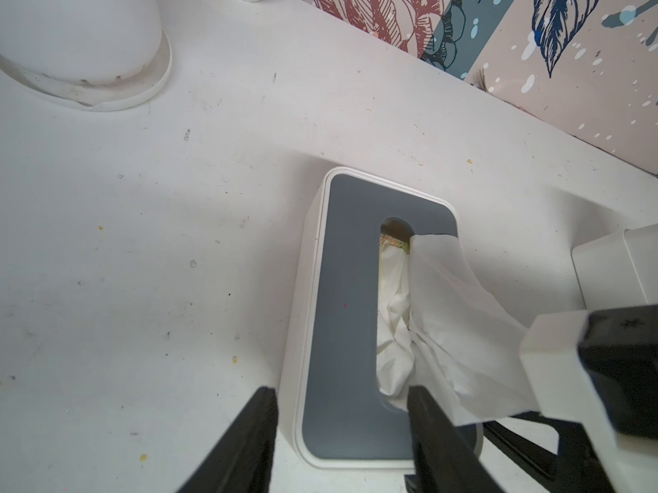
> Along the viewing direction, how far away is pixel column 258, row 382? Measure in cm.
19.9 cm
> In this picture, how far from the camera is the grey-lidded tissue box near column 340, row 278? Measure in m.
0.179 m
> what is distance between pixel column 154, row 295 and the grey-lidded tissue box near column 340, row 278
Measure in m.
0.129 m
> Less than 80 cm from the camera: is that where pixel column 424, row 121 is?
Yes
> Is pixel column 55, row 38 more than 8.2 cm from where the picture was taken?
Yes
